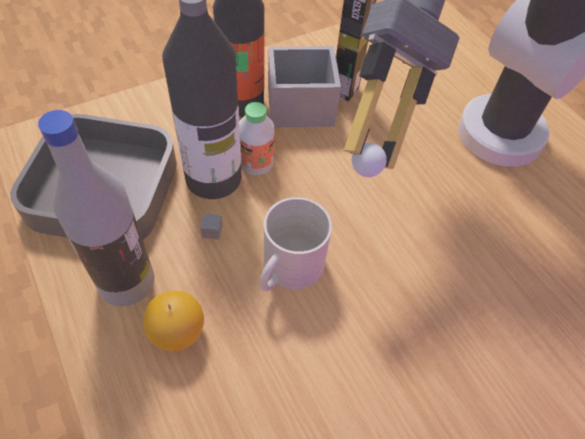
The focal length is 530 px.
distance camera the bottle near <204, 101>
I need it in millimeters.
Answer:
About 644 millimetres
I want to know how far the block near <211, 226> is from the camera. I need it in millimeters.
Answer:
About 747 millimetres
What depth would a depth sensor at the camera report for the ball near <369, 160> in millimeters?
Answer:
About 592 millimetres
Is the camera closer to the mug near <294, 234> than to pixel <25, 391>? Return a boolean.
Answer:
True
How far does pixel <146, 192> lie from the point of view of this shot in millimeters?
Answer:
About 803 millimetres
